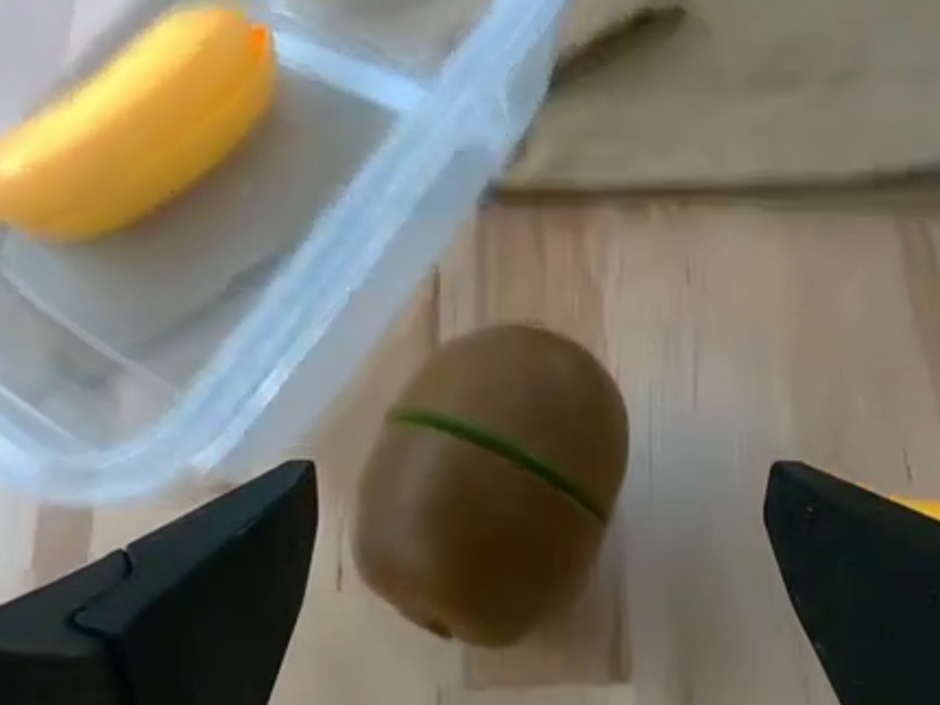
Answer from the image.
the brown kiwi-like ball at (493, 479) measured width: 1.9 in
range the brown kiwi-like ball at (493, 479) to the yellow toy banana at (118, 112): 5.7 in
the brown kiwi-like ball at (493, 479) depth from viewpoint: 5.1 in
